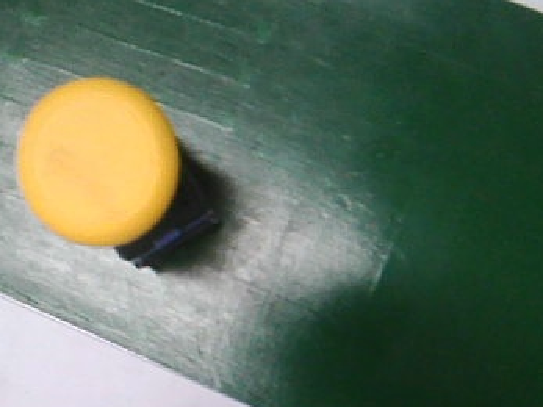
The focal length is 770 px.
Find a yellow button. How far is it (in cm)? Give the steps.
Pixel: (97, 152)
Opposite edges: (98, 79), (98, 244)
Apparent size = 244 - 79 = 165 px
Real size: about 3.7 cm
Depth = focal length * real size / apparent size = 770 * 3.7 / 165 = 17.3 cm
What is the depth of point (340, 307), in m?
0.243
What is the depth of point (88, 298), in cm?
25.2
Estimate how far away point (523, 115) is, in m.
0.236
